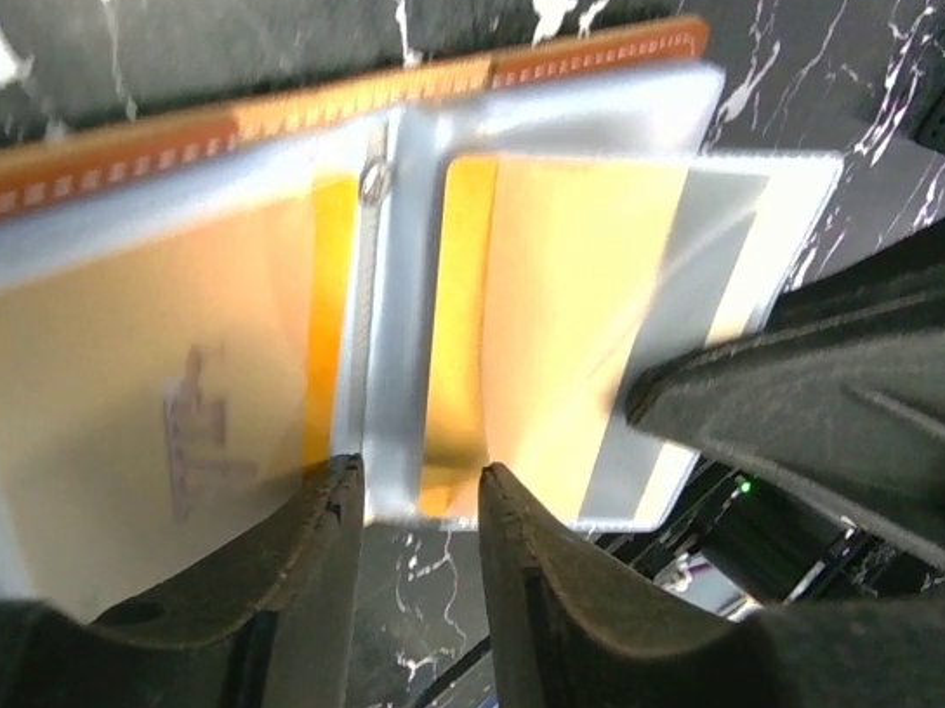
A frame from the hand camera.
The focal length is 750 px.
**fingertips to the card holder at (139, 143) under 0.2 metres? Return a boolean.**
True

